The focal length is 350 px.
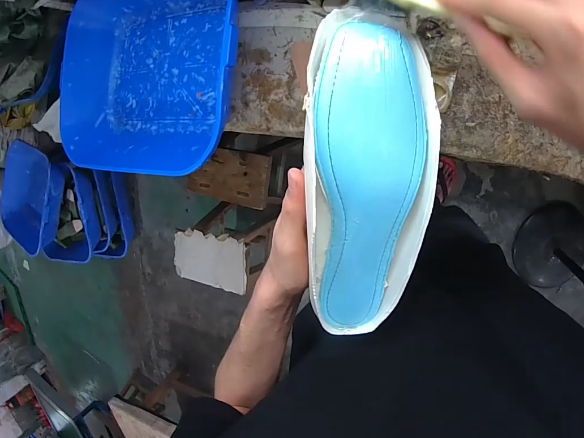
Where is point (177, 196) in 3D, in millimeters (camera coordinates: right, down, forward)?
(-621, -110, 1811)

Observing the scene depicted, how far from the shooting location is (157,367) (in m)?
2.26

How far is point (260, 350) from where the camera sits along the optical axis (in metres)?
0.37

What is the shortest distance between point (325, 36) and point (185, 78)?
28.88 inches

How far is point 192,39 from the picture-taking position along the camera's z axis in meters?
0.79

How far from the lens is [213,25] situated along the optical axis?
762 millimetres

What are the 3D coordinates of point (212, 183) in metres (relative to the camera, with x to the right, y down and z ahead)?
(-0.282, -0.119, 1.202)

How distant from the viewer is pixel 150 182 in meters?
1.85

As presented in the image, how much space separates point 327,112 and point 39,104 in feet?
4.91

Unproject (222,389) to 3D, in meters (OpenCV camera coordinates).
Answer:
(-0.095, 0.216, 0.402)

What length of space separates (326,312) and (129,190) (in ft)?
6.12

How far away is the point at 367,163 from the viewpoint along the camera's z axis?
22.0 cm

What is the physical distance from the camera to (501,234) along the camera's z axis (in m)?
1.33

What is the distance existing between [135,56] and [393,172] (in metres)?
0.94

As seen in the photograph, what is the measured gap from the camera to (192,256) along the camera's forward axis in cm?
128.5

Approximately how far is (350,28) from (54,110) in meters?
1.36

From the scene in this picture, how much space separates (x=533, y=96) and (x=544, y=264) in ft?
4.88

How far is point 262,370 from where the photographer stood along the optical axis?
38.3 cm
